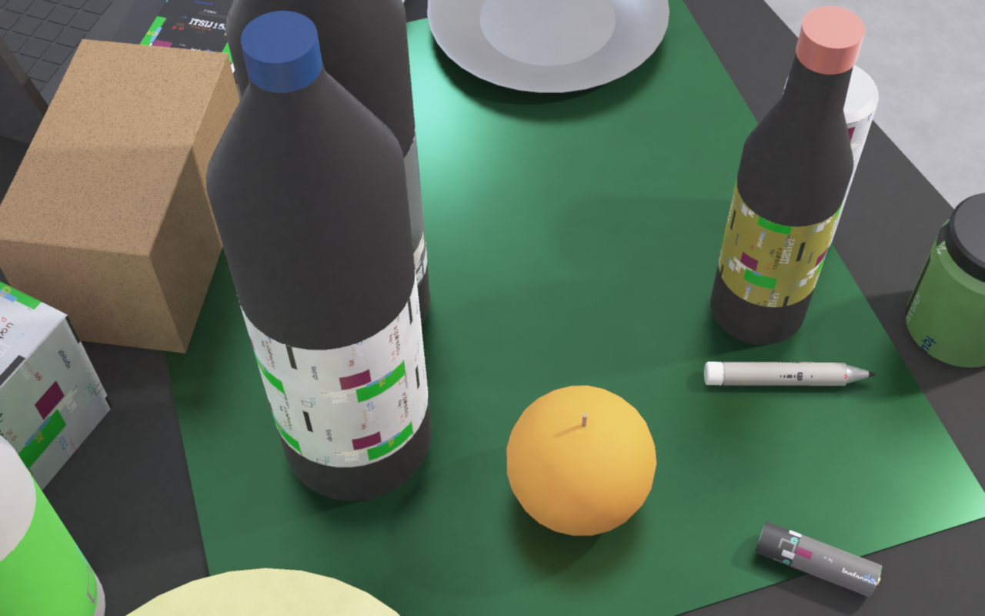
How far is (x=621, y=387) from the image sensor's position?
2.512 feet

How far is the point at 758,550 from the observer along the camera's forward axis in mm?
691

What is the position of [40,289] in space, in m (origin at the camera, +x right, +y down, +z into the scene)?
(-0.268, -0.011, 0.748)

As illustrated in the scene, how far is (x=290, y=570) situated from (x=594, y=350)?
0.230 metres

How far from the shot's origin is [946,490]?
0.722 meters

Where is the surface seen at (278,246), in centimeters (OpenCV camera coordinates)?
(-9.1, -2.6, 53.5)

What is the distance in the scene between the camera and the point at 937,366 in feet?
2.539

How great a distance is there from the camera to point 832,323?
0.792 m

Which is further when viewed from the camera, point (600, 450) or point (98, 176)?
point (98, 176)

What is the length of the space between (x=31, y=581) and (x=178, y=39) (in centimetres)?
44.1

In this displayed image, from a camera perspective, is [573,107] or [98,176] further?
[573,107]

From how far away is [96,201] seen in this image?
72.7 cm

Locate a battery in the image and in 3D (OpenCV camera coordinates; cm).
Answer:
[819, 559], at (17.6, 13.5, 68.0)

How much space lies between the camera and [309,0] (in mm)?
575

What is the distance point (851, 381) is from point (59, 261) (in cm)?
47.0

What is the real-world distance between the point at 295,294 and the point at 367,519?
0.200 metres

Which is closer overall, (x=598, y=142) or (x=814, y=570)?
(x=814, y=570)

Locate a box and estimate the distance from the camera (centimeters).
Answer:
(122,194), 73.0 centimeters

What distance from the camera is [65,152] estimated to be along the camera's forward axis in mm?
749
